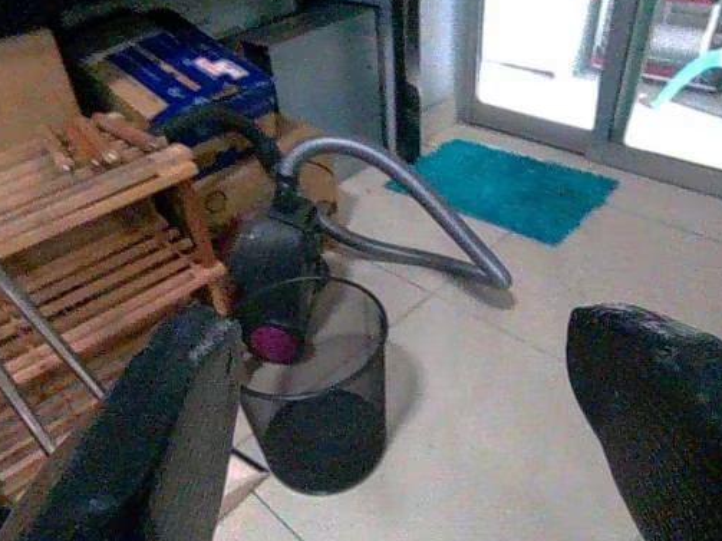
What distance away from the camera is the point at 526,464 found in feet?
2.937

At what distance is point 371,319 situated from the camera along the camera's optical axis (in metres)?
0.890

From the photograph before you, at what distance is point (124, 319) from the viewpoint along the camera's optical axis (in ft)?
2.828

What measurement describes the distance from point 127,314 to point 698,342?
888mm

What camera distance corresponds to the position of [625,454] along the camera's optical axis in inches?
3.38

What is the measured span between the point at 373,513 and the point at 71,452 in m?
0.878

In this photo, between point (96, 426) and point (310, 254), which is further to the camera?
point (310, 254)

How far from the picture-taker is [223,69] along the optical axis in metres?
1.072

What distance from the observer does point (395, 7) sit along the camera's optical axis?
1.380 metres

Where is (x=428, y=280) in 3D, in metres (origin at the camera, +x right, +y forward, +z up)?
(0.144, 1.243, -0.023)

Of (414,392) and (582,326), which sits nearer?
(582,326)

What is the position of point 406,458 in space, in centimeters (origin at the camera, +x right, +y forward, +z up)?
(7.4, 92.9, -30.3)

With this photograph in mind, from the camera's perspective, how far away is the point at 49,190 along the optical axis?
0.805 metres

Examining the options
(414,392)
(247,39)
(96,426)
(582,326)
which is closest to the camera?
(96,426)

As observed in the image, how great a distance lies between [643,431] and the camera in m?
0.078

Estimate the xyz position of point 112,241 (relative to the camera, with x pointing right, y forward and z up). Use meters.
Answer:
(-0.425, 0.995, 0.049)

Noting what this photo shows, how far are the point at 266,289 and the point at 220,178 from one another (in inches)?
10.02

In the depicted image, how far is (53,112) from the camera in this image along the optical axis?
3.131 feet

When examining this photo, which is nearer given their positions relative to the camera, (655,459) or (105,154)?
(655,459)

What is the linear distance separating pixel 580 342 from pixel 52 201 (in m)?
0.817

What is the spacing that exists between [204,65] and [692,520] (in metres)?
1.129

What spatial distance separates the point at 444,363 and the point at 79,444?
1.028 meters

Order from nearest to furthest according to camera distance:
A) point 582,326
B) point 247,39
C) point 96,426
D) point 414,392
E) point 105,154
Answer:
point 96,426 → point 582,326 → point 105,154 → point 414,392 → point 247,39
